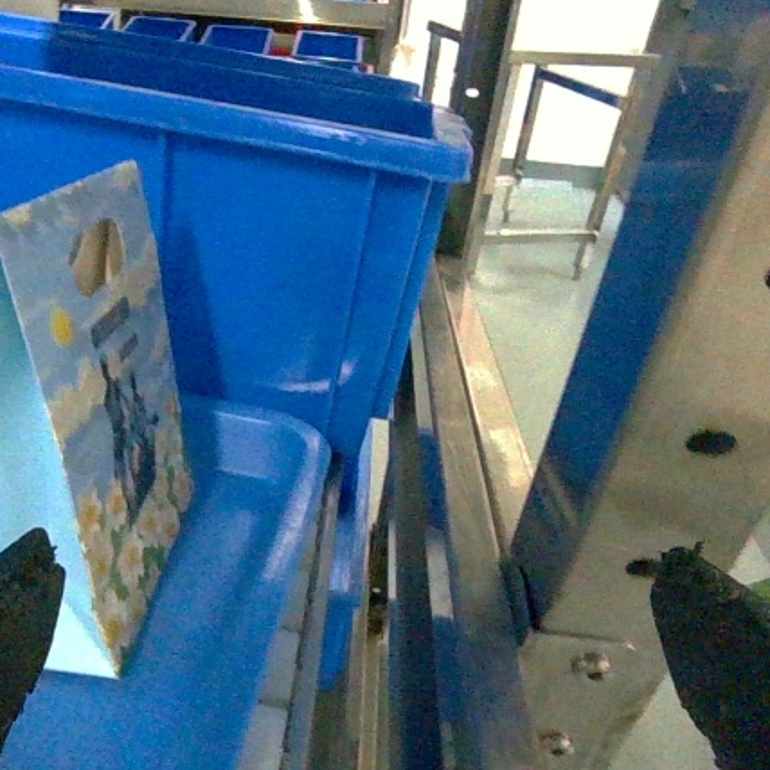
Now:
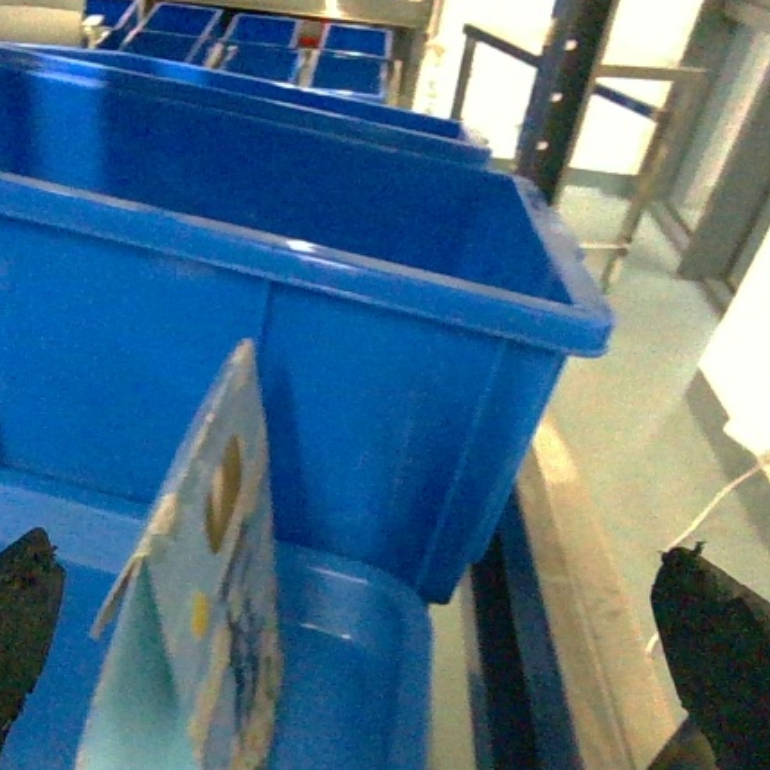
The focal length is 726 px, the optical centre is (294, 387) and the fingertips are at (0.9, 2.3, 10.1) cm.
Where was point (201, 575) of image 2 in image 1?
[63, 297]
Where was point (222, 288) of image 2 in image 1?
[124, 145]
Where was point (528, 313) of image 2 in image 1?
[390, 145]
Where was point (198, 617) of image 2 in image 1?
[59, 328]
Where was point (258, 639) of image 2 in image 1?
[149, 428]
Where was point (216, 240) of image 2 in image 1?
[114, 96]
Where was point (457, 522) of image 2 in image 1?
[354, 360]
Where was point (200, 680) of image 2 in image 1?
[63, 383]
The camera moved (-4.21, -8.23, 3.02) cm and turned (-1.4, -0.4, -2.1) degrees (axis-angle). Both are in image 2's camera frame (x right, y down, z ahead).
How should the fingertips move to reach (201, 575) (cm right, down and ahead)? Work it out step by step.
Match in image 1: (63, 297)
Lens distortion: small
Corrected for the turn = (63, 297) rotated by (1.4, 0.4, 2.1) degrees = (72, 271)
Disparity in y = 271 − 575 = -304 px
Pixels from centre = 271 − 387 = -116 px
Depth = (focal length × move down − pixels from centre × move ahead) ÷ disparity = (726 × (-8.23) − (-116) × 3.02) ÷ (-304) = (-5974.98 − (-350.32)) ÷ (-304) = -5624.66 ÷ (-304) = 18.5 cm
Right of the camera = (x − centre x) × depth ÷ focal length = (201 − 294) × 18.5 ÷ 726 = -2.4 cm
Down from the camera = (y − centre y) × depth ÷ focal length = (575 − 387) × 18.5 ÷ 726 = 4.8 cm
Offset = (right, down, depth) − fingertips = (-2.4, 4.8, 18.5) − (0.9, 2.3, 10.1) = (-3.3, 2.5, 8.4) cm
Is that point where the fingertips would close? no
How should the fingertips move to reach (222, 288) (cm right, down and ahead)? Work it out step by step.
Match in image 1: (124, 145)
Lens distortion: small
Corrected for the turn = (124, 145) rotated by (1.4, 0.4, 2.1) degrees = (137, 119)
Disparity in y = 119 − 288 = -169 px
Pixels from centre = 119 − 387 = -268 px
Depth = (focal length × move down − pixels from centre × move ahead) ÷ disparity = (726 × (-8.23) − (-268) × 3.02) ÷ (-169) = (-5974.98 − (-809.36)) ÷ (-169) = -5165.62 ÷ (-169) = 30.6 cm
Right of the camera = (x − centre x) × depth ÷ focal length = (222 − 294) × 30.6 ÷ 726 = -3.0 cm
Down from the camera = (y − centre y) × depth ÷ focal length = (288 − 387) × 30.6 ÷ 726 = -4.2 cm
Offset = (right, down, depth) − fingertips = (-3.0, -4.2, 30.6) − (0.9, 2.3, 10.1) = (-3.9, -6.5, 20.5) cm
Is that point where the fingertips would close? no
